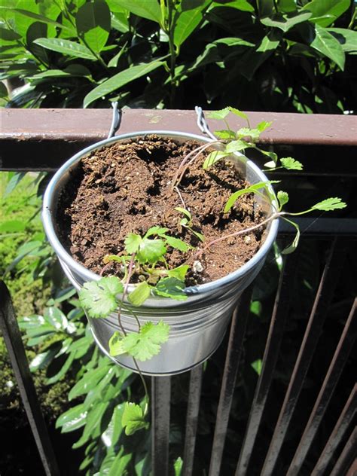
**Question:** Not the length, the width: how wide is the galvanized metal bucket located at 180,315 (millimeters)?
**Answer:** 164mm

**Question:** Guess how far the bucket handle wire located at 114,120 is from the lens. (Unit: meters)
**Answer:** 0.587m

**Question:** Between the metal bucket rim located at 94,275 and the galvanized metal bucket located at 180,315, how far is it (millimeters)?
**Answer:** 64mm

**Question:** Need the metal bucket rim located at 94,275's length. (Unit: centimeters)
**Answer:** 15.4cm

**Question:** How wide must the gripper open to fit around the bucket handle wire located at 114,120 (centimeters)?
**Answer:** 0.7cm

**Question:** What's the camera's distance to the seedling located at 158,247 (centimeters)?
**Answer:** 47.7cm

